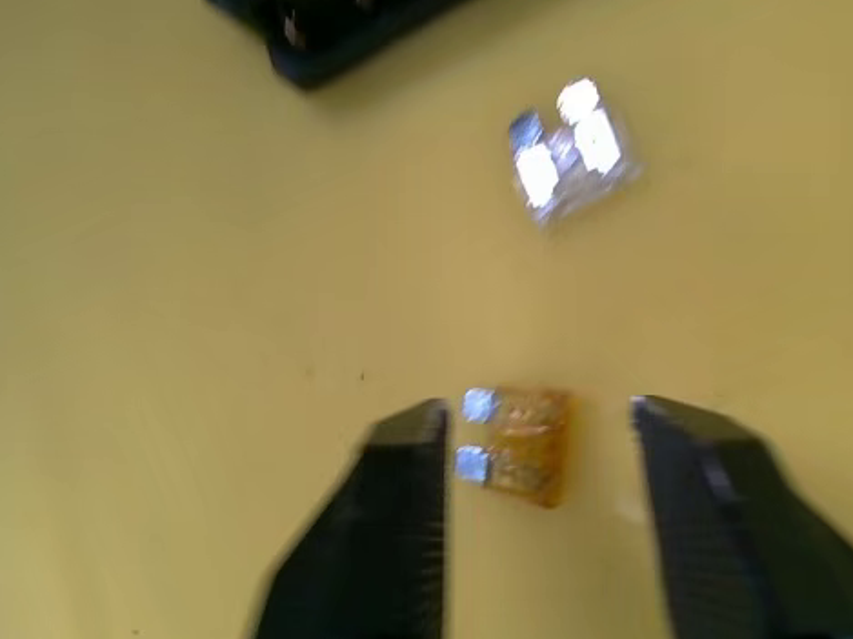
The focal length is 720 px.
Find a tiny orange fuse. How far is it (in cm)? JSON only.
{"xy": [526, 445], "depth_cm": 11.0}
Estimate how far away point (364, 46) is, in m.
0.129
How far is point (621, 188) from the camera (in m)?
0.112
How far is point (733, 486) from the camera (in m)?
0.071
